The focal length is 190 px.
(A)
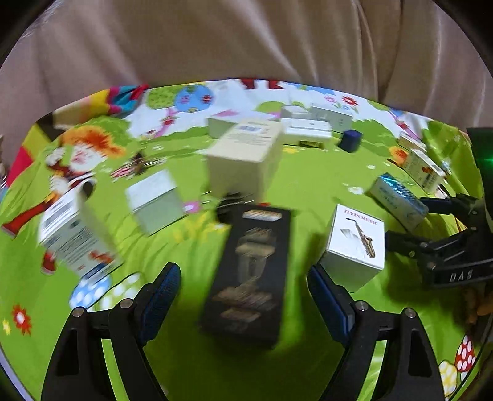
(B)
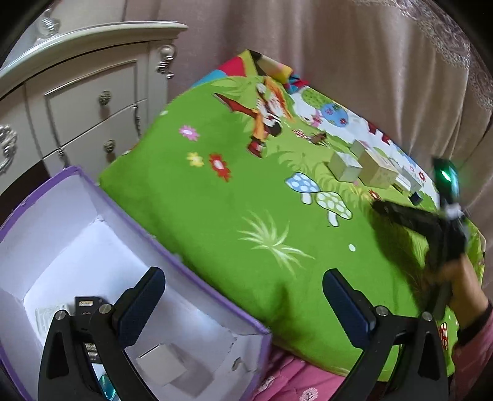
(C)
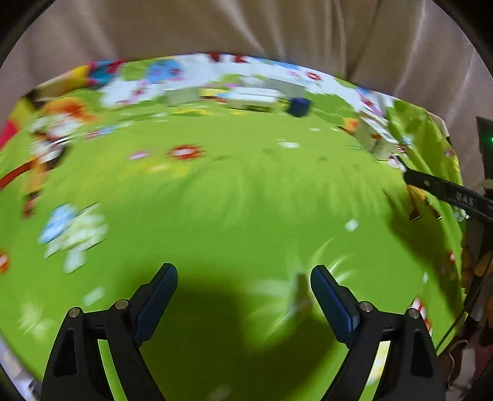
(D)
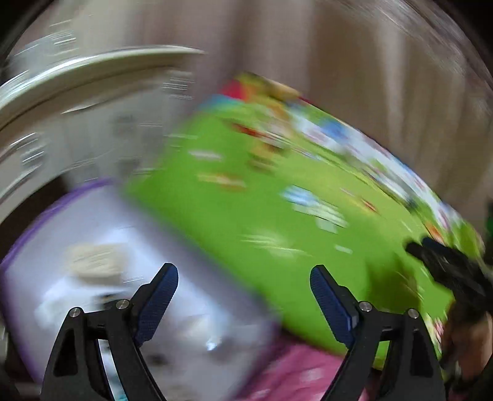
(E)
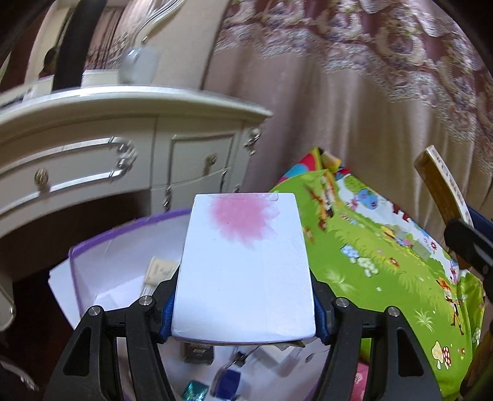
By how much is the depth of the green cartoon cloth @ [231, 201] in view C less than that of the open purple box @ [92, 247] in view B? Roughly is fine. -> 6 cm
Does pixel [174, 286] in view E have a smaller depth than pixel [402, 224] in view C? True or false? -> true
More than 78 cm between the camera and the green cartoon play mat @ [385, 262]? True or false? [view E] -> false
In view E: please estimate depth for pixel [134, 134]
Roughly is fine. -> 27 cm
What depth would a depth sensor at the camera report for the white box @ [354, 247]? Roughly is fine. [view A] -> 9 cm
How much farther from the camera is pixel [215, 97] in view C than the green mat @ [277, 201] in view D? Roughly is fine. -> 4 cm
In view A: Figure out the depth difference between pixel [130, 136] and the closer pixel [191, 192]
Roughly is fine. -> 12 cm
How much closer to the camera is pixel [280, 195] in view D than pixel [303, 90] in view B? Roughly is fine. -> 23 cm
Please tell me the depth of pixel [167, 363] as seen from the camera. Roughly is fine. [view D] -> 17 cm
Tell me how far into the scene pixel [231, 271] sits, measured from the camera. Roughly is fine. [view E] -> 9 cm
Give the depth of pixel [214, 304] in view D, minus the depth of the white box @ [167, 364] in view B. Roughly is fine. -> 9 cm
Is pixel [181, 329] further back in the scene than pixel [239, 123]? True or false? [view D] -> false
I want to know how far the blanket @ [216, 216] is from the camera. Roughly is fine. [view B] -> 17 cm
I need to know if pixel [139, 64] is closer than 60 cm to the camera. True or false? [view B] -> true
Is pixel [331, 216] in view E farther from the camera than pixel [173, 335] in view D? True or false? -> true
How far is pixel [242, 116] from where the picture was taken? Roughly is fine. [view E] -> 44 cm
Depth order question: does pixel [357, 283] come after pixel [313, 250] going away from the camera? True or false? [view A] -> false
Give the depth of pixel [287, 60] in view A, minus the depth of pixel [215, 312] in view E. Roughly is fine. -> 26 cm
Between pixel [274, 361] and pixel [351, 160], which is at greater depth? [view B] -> pixel [351, 160]
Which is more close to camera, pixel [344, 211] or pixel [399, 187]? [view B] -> pixel [344, 211]
